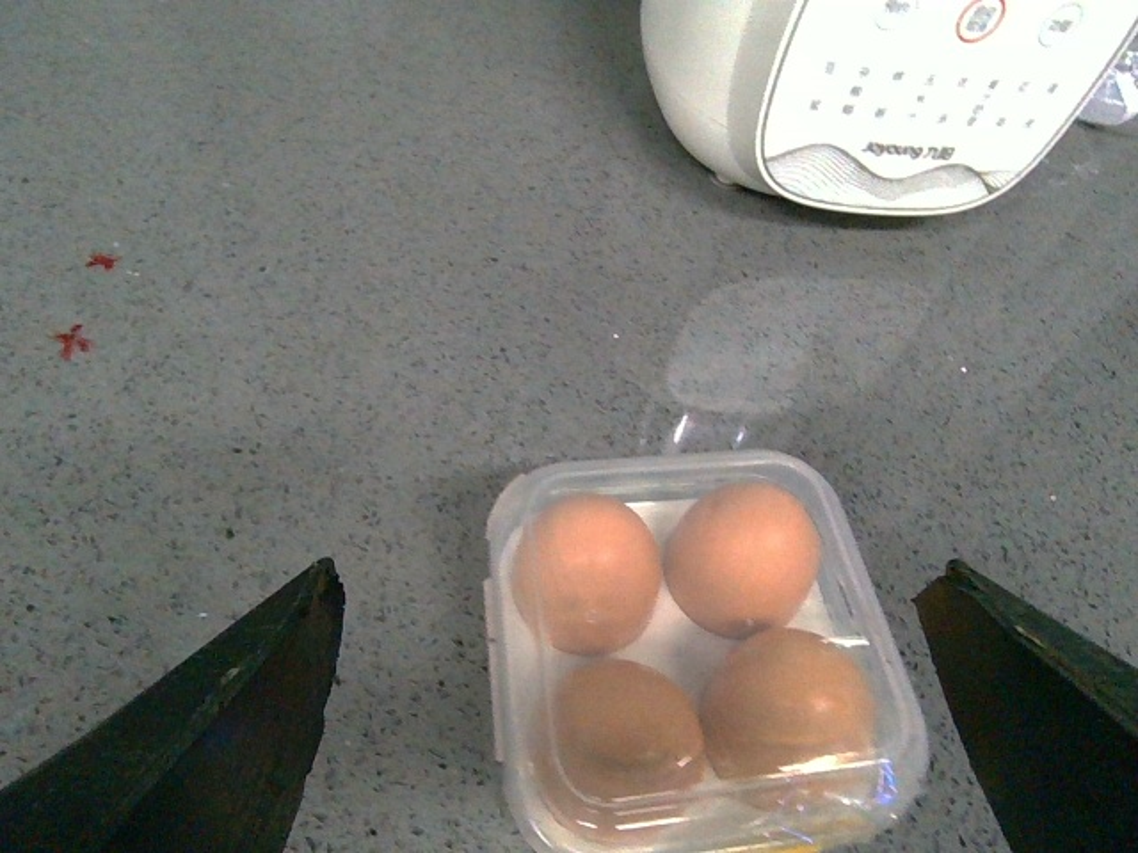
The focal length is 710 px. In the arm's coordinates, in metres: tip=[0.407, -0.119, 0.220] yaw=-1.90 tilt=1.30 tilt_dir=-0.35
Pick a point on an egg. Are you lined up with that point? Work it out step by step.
Egg: pixel (744, 550)
Going straight down, the gripper lands at: (573, 783)
Error right in the picture: about 0.044 m
Error up in the picture: about 0.057 m
Picture right, in the arm's axes = (cos(yaw), sin(yaw)) = (cos(-1.90), sin(-1.90)) = (-0.323, -0.946)
Picture up, in the arm's axes = (-sin(yaw), cos(yaw)) = (0.946, -0.323)
Move = error right * picture right + error up * picture up = 0.044 * (-0.323, -0.946) + 0.057 * (0.946, -0.323) = (0.040, -0.060) m
Goal = tip + move = (0.407, -0.119) + (0.040, -0.060) = (0.447, -0.179) m
Length of the move = sqrt(0.040^2 + (-0.060)^2) = 0.072 m
Lined up (within 0.02 m)? 0.072 >= 0.02, so no
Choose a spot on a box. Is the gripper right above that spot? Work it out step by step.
Box: pixel (831, 800)
Going straight down, the gripper lands at: (573, 783)
Error right in the picture: about 0.059 m
Error up in the picture: about -0.001 m
Picture right, in the arm's axes = (cos(yaw), sin(yaw)) = (cos(-1.90), sin(-1.90)) = (-0.323, -0.946)
Picture up, in the arm's axes = (-sin(yaw), cos(yaw)) = (0.946, -0.323)
Move = error right * picture right + error up * picture up = 0.059 * (-0.323, -0.946) + (-0.001) * (0.946, -0.323) = (-0.020, -0.055) m
Goal = tip + move = (0.407, -0.119) + (-0.020, -0.055) = (0.387, -0.174) m
Length of the move = sqrt((-0.020)^2 + (-0.055)^2) = 0.059 m
Lined up (within 0.02 m)? 0.059 >= 0.02, so no
